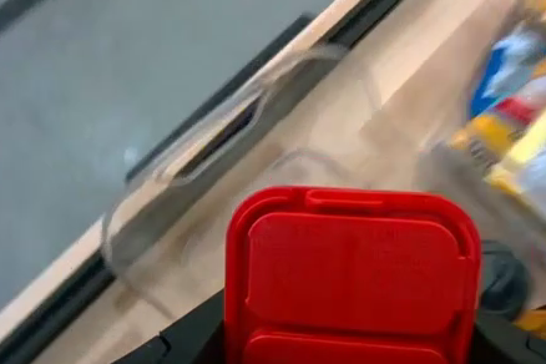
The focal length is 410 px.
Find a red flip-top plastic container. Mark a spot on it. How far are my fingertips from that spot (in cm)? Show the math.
Where the fingertips would meet: at (332, 298), depth ≈ 11.0 cm
Red flip-top plastic container: at (354, 261), depth ≈ 7.0 cm
Ahead = object depth − fingertip depth = 7.0 − 11.0 = -4.0 cm
Right of the fingertips ≈ 0.0 cm
Down from the fingertips ≈ -1.3 cm
Distance = √(ahead² + right² + down²) = √((-4.0)² + 0.0² + (-1.3)²) = 4.2 cm
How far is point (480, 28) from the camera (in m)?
0.36
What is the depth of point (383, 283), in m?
0.07
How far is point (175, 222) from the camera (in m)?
0.31
